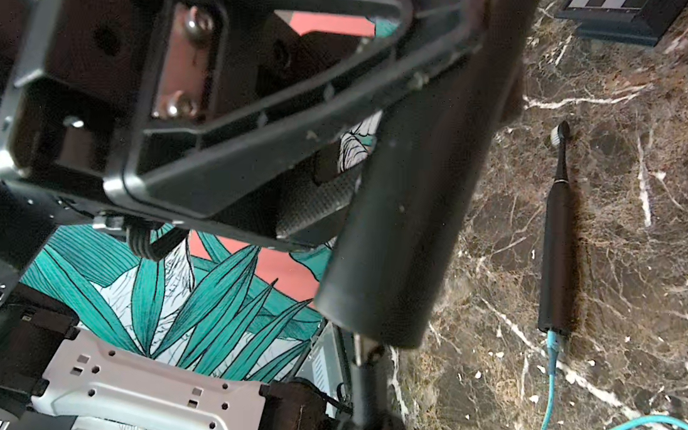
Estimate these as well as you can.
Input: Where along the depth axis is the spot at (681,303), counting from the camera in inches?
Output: approx. 10.8 inches
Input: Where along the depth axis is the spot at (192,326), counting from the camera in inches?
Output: approx. 30.4 inches
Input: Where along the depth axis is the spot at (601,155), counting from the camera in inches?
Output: approx. 15.0 inches
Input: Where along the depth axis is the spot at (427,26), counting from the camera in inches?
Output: approx. 3.2 inches
